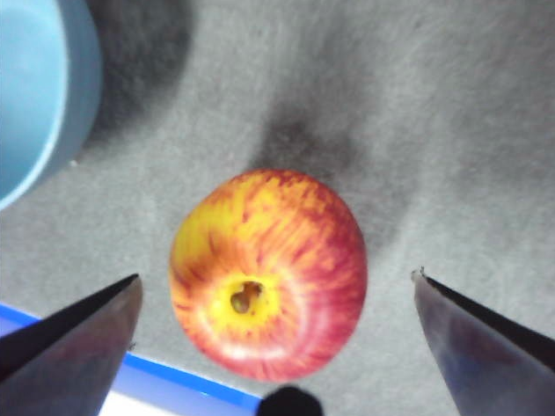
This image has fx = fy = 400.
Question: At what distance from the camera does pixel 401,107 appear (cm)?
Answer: 17.0 cm.

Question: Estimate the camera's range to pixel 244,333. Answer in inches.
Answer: 4.9 in.

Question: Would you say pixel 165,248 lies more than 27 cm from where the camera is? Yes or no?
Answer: No.

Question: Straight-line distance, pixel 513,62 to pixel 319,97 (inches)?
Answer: 3.1 in.

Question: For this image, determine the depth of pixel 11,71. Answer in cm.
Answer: 19.3 cm.

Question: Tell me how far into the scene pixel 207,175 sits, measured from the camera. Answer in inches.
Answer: 7.5 in.

